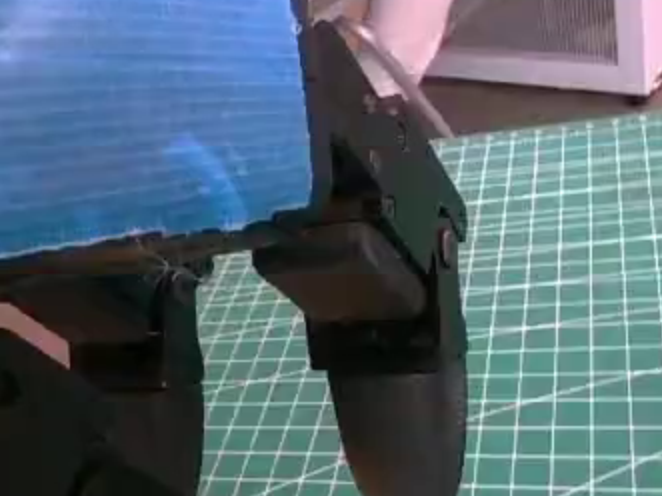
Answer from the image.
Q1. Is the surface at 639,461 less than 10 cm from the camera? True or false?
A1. false

